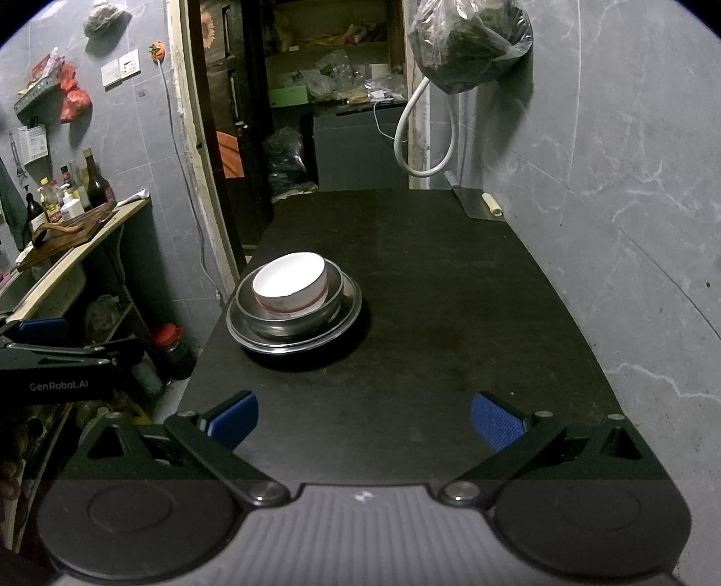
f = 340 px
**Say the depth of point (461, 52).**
Point (461, 52) sits about 41.4cm away.

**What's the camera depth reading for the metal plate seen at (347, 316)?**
Estimated at 36.7cm.

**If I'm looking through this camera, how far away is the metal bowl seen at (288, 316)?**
I'd say 35.1cm.

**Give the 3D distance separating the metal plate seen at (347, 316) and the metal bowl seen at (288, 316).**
Close to 6.4cm.

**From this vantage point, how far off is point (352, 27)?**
It's about 147.1cm away.

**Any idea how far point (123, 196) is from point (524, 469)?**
About 136.2cm apart.

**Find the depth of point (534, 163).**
I'd say 45.7cm.

